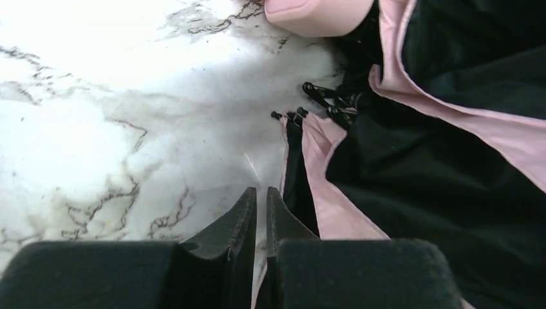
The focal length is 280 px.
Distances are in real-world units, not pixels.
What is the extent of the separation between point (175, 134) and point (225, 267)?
0.085 meters

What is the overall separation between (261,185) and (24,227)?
11.0 centimetres

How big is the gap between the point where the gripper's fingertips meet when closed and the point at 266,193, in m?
0.014

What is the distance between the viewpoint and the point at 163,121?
5.24 inches

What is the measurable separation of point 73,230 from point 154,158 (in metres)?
0.048

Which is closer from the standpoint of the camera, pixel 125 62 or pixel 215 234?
pixel 215 234

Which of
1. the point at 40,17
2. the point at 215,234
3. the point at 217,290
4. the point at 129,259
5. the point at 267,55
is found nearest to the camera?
the point at 129,259

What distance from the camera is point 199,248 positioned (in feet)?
0.232

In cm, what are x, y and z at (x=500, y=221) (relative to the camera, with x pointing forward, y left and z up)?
(10.5, -8.6, -2.4)

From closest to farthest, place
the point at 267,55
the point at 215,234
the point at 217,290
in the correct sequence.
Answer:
the point at 217,290, the point at 215,234, the point at 267,55

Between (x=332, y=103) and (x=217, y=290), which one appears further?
(x=332, y=103)

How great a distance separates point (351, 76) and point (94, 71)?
131 millimetres

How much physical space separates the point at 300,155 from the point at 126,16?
4.19 inches

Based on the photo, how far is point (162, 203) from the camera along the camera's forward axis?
141 millimetres

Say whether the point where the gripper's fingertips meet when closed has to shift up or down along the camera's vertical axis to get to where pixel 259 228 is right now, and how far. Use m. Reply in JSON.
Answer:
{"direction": "down", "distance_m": 0.023}

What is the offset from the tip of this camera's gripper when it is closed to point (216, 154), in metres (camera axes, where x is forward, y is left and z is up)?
(-0.003, 0.024, 0.021)

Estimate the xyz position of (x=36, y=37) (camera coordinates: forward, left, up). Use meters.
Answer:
(0.108, 0.094, 0.047)

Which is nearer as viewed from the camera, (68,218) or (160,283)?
(160,283)

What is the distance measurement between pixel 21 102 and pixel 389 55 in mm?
148

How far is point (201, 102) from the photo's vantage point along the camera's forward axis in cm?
13.8

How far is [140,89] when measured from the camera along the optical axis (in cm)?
12.6

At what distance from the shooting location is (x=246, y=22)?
0.455ft

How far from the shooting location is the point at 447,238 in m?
0.113

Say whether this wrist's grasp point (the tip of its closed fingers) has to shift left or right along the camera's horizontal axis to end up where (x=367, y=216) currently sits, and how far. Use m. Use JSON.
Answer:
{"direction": "right", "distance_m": 0.051}

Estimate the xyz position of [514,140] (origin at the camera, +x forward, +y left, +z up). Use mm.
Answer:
(93, -81, 6)

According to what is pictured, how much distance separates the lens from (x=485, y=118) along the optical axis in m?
0.097

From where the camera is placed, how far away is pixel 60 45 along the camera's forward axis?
11.2 cm
